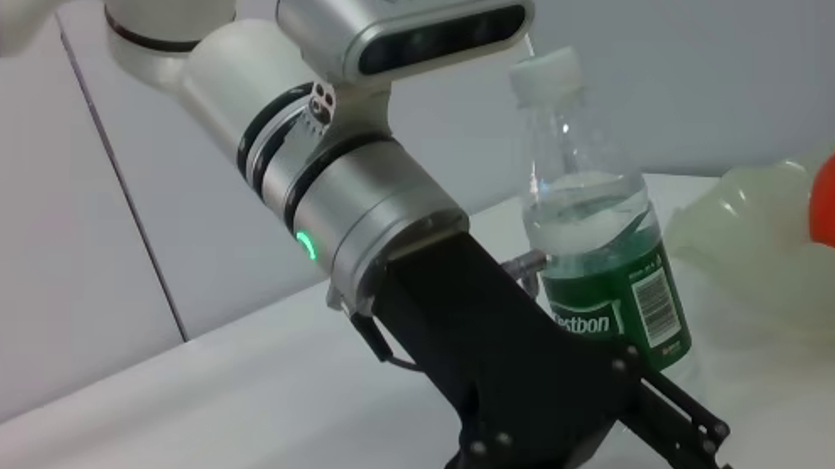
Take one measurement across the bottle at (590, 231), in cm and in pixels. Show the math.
Real span ~ 5.6 cm
Edges: (535, 249), (653, 212)
Span in the image = sqrt((653 - 535)**2 + (249 - 212)**2) = 124 px
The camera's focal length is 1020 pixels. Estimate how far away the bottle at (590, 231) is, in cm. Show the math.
Depth = focal length * real span / span in the image = 1020 * 5.6 / 124 = 46.1 cm
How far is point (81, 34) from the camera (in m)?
0.83
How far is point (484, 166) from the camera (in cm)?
101.0
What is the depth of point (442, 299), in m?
0.38
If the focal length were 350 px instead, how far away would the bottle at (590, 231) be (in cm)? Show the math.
Depth = focal length * real span / span in the image = 350 * 5.6 / 124 = 15.8 cm
